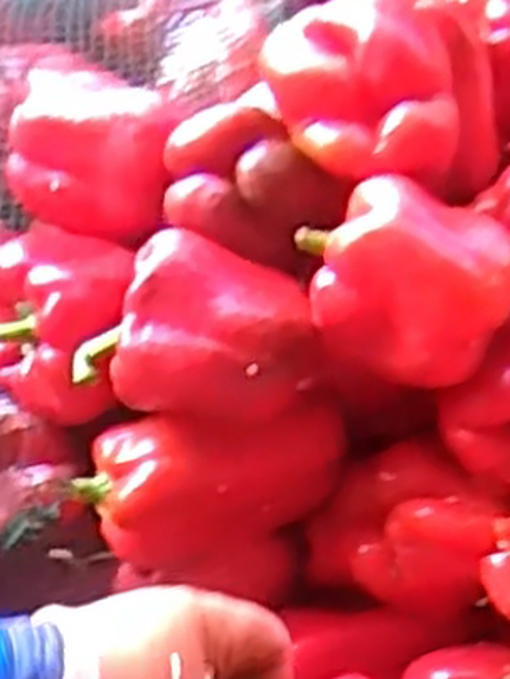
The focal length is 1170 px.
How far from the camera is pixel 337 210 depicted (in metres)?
0.591

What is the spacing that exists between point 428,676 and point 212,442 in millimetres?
172

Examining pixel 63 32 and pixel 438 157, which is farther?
pixel 63 32

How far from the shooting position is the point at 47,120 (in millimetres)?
666

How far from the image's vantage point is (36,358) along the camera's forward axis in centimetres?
64.7

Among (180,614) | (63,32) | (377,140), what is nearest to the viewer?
(180,614)

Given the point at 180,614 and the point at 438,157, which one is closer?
the point at 180,614

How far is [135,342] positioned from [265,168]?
11.1 cm

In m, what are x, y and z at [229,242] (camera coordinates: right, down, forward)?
(-0.012, -0.050, 0.615)

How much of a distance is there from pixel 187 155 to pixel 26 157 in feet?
0.350

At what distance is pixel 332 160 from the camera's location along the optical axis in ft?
1.942

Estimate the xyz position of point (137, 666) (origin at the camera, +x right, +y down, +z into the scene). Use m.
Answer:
(-0.045, 0.125, 0.447)

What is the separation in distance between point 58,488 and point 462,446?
228 mm

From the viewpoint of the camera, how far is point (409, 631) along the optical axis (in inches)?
25.60

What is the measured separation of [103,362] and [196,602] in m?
0.147

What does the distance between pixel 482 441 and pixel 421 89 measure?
0.179 meters

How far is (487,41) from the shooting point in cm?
69.9

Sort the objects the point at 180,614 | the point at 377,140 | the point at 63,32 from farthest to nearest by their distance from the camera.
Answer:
the point at 63,32 > the point at 377,140 > the point at 180,614

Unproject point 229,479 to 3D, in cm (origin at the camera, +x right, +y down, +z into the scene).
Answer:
(-1.3, 7.5, 62.3)

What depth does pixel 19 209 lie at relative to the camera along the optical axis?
0.705 metres

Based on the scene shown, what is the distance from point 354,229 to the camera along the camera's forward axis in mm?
561

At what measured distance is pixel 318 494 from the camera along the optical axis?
25.92 inches
